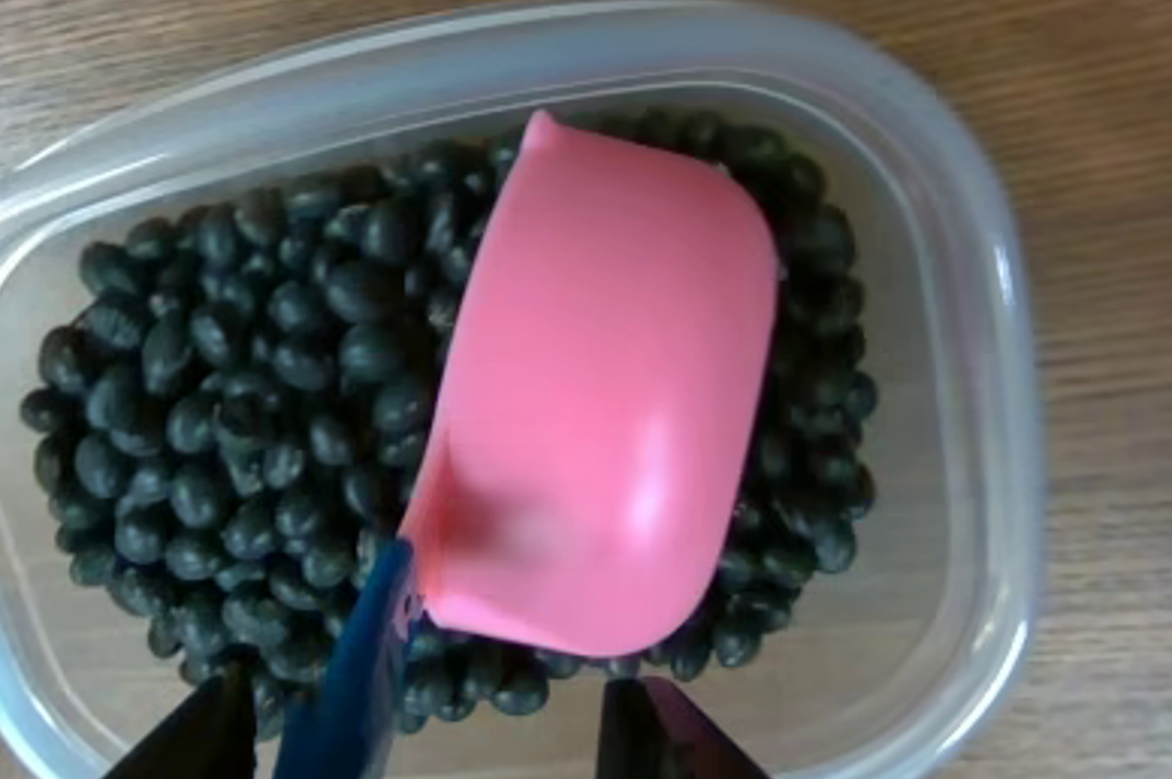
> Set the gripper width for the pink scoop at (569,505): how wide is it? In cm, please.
3.9 centimetres.
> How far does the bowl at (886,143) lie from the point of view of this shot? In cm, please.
12.2 centimetres.
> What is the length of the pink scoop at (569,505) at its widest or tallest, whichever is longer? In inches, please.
2.5 inches.
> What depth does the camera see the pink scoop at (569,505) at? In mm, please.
120 millimetres.
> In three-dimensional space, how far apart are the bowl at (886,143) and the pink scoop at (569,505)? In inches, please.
2.4 inches.
